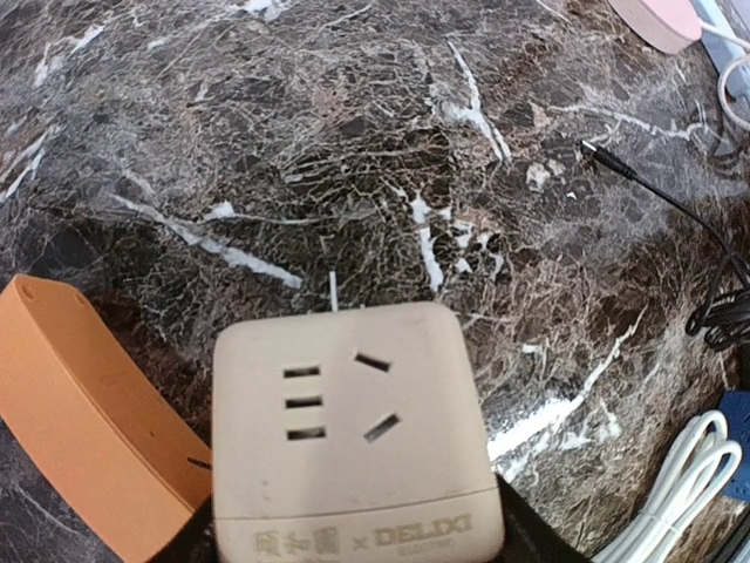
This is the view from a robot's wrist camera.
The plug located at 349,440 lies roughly 33mm from the fingertips.
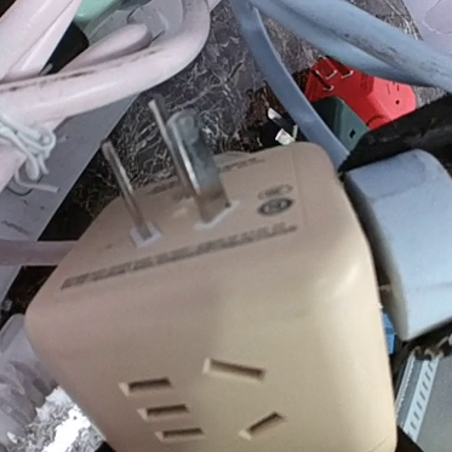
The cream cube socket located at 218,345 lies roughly 56mm from the fingertips.
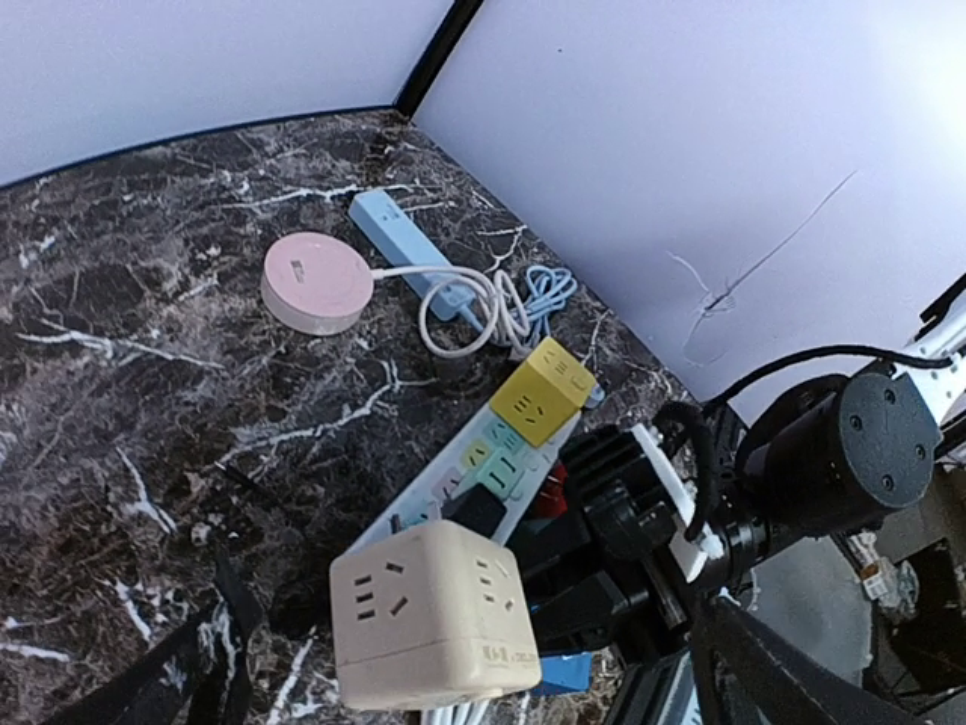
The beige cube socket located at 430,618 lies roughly 58mm from the fingertips.
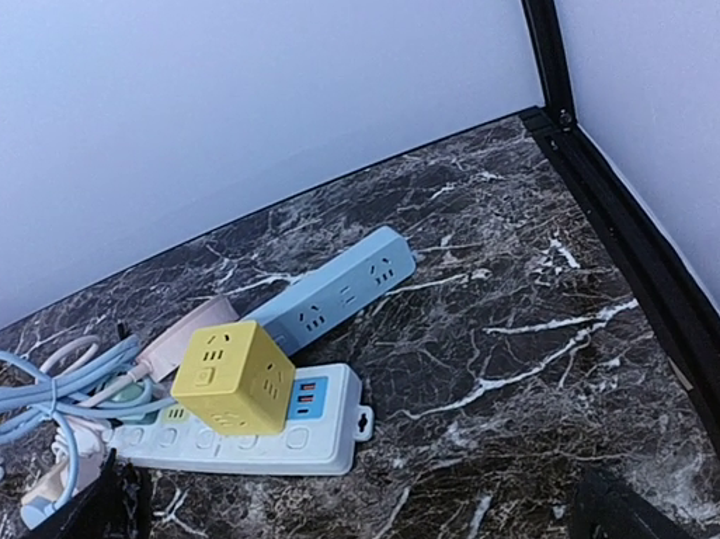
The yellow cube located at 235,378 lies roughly 214mm from the fingertips.
